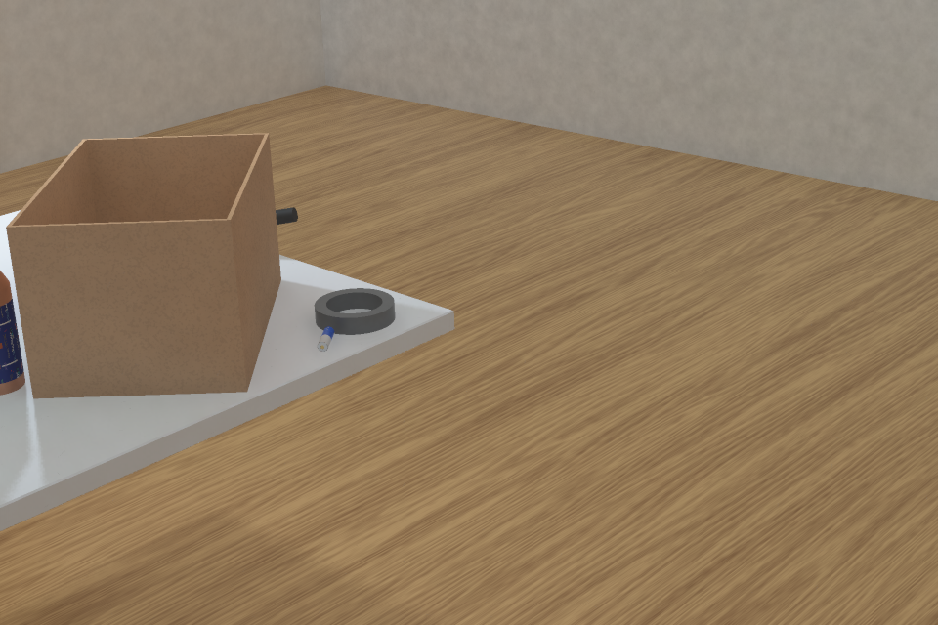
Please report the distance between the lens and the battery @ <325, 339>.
188 centimetres
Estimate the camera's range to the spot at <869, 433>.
335 centimetres
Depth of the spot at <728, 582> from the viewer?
280 centimetres
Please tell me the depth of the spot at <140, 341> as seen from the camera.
175 centimetres
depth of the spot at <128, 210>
208 centimetres
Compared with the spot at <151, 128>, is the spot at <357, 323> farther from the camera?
nope
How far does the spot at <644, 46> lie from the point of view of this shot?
548 centimetres
